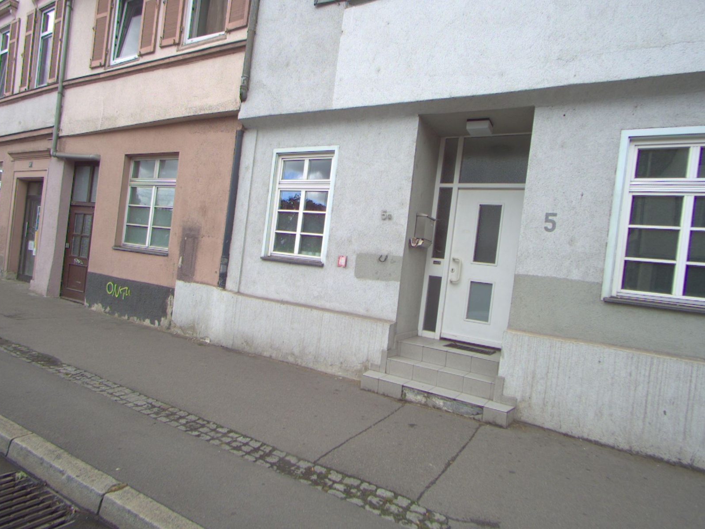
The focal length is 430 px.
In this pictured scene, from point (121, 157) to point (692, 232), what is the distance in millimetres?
9080

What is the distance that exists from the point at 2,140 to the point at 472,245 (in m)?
12.2

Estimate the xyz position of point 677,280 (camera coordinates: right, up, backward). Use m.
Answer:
(3.16, -0.15, -4.43)

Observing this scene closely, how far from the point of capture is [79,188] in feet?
31.4

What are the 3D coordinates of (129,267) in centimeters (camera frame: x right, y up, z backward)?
(-432, -5, -819)

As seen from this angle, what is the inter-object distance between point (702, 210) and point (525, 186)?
1.89 meters

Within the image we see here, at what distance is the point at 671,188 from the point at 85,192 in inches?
410

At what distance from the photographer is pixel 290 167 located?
714 centimetres

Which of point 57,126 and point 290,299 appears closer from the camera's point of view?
point 290,299

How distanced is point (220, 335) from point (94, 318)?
2.94m

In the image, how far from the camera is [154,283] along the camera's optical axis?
308 inches

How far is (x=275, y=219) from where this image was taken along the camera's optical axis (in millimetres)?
6877

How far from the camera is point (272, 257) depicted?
6.76 m

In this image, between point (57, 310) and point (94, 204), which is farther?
point (94, 204)

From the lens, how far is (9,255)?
10581mm

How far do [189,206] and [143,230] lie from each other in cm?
150

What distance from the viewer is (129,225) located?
28.0ft

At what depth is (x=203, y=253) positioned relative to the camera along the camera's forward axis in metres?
7.31

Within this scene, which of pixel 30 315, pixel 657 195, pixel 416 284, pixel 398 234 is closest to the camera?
pixel 657 195

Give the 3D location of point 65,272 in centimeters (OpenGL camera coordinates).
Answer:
(-659, -17, -962)

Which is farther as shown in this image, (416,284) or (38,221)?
(38,221)

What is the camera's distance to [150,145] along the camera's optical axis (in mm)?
8159

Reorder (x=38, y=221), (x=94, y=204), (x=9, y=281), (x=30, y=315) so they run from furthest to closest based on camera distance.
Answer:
1. (x=9, y=281)
2. (x=38, y=221)
3. (x=94, y=204)
4. (x=30, y=315)
